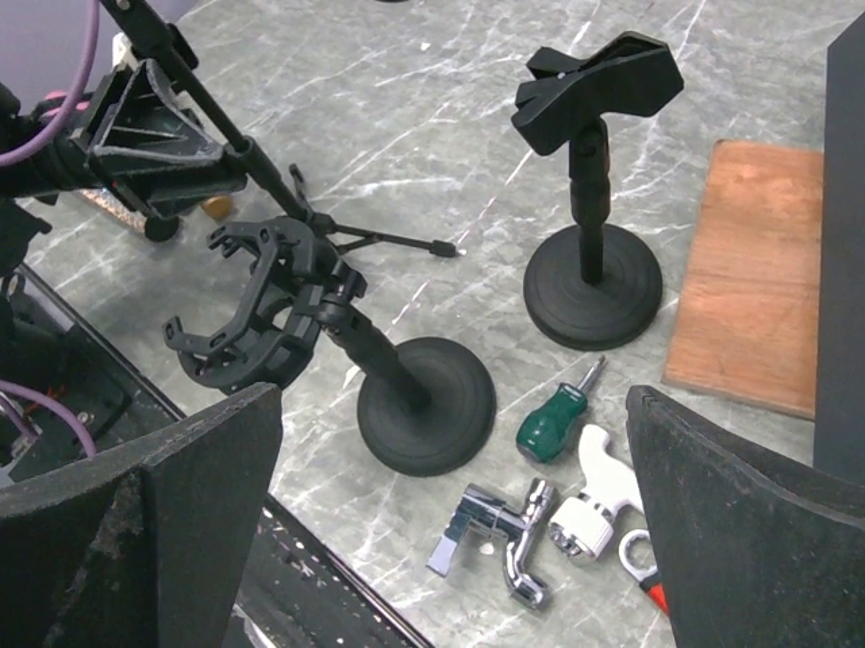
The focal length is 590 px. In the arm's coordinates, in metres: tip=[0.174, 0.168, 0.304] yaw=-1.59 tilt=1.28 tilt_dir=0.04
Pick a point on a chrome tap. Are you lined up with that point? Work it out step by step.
Chrome tap: at (484, 513)
Where the gripper would land, going straight down: (549, 508)
Offset right in the picture ≈ -0.044 m
Offset up in the picture ≈ -0.004 m
Picture right, in the arm's axes = (cos(yaw), sin(yaw)) = (cos(-1.59), sin(-1.59)) = (-0.019, -1.000)
Picture up, in the arm's axes = (-sin(yaw), cos(yaw)) = (1.000, -0.019)
Move = offset right × picture right + offset up × picture up = -0.044 × (-0.019, -1.000) + (-0.004) × (1.000, -0.019) = (-0.003, 0.044) m
Target = tip + move = (0.174, 0.168) + (-0.003, 0.044) = (0.171, 0.212) m
Distance to move = √((-0.003)² + 0.044²) = 0.044 m
Lined up (within 0.02 m)? 0.044 ≥ 0.02, so no
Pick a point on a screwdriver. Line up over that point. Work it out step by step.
Screwdriver: at (548, 425)
Where the gripper would land, going straight down: (549, 508)
Offset right in the picture ≈ 0.003 m
Offset up in the picture ≈ 0.054 m
Picture right, in the arm's axes = (cos(yaw), sin(yaw)) = (cos(-1.59), sin(-1.59)) = (-0.019, -1.000)
Picture up, in the arm's axes = (-sin(yaw), cos(yaw)) = (1.000, -0.019)
Move = offset right × picture right + offset up × picture up = 0.003 × (-0.019, -1.000) + 0.054 × (1.000, -0.019) = (0.054, -0.004) m
Target = tip + move = (0.174, 0.168) + (0.054, -0.004) = (0.228, 0.164) m
Distance to move = √(0.054² + (-0.004)²) = 0.054 m
Lined up to begin with (within 0.02 m)? 0.054 ≥ 0.02, so no
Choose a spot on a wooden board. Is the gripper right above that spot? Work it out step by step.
Wooden board: at (742, 344)
Where the gripper would land, going straight down: (549, 508)
Offset right in the picture ≈ 0.146 m
Offset up in the picture ≈ 0.111 m
Picture right, in the arm's axes = (cos(yaw), sin(yaw)) = (cos(-1.59), sin(-1.59)) = (-0.019, -1.000)
Picture up, in the arm's axes = (-sin(yaw), cos(yaw)) = (1.000, -0.019)
Move = offset right × picture right + offset up × picture up = 0.146 × (-0.019, -1.000) + 0.111 × (1.000, -0.019) = (0.108, -0.148) m
Target = tip + move = (0.174, 0.168) + (0.108, -0.148) = (0.282, 0.020) m
Distance to move = √(0.108² + (-0.148)²) = 0.183 m
Lined up (within 0.02 m)? 0.183 ≥ 0.02, so no
